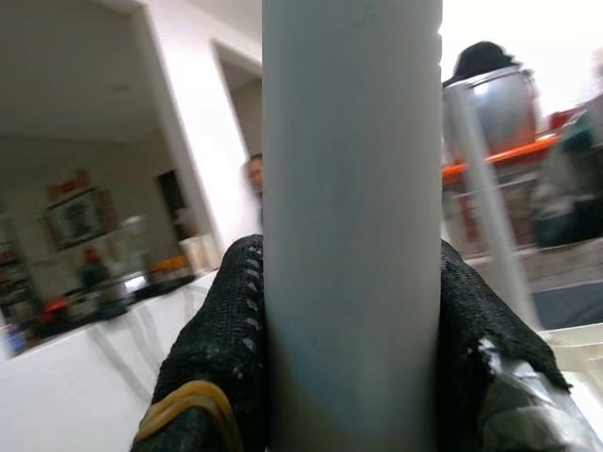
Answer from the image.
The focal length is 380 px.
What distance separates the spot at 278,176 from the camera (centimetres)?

It's 6.2 centimetres away.

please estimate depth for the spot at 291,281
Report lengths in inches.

It's about 2.4 inches away.

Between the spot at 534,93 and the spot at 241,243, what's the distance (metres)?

That's roughly 1.114 metres.

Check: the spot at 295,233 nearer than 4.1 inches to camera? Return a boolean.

true

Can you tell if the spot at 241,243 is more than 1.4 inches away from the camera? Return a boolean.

true

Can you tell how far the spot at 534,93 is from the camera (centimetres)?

Looks like 96.5 centimetres.

